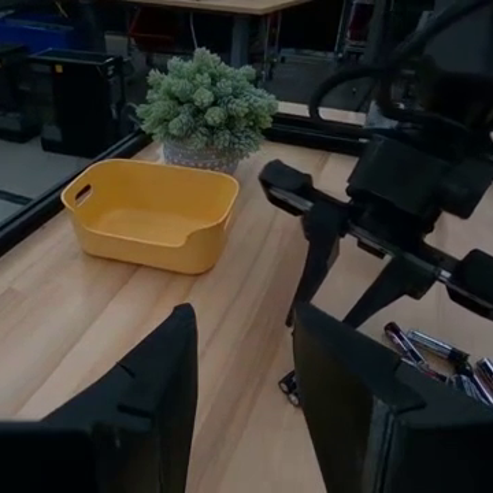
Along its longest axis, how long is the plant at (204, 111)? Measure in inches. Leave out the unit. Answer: 5.6
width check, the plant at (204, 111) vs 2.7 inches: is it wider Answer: yes
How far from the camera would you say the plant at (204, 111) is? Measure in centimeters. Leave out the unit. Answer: 46.3
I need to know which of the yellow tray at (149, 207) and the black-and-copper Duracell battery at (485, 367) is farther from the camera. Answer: yellow tray
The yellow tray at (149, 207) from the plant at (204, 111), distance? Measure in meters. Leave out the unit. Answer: 0.116
